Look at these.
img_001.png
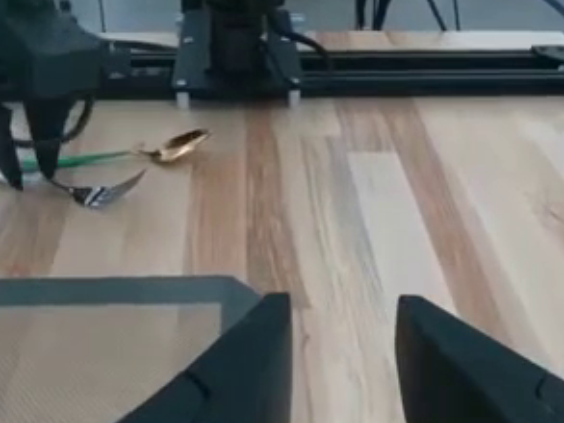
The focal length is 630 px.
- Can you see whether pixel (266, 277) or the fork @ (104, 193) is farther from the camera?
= fork @ (104, 193)
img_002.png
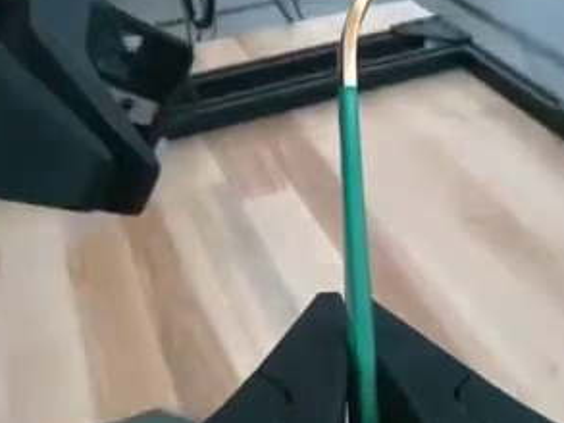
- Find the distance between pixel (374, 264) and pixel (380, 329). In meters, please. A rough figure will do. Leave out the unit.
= 0.33
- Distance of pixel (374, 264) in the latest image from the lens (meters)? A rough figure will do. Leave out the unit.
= 0.41
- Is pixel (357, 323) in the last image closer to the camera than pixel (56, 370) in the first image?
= Yes.
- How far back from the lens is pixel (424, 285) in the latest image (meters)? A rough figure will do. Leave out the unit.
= 0.39
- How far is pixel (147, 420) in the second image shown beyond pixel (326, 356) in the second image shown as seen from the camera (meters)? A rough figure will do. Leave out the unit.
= 0.25
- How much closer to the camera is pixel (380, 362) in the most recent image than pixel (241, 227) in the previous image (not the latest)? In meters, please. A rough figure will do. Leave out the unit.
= 0.37
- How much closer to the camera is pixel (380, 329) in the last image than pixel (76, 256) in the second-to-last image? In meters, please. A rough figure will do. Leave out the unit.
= 0.33
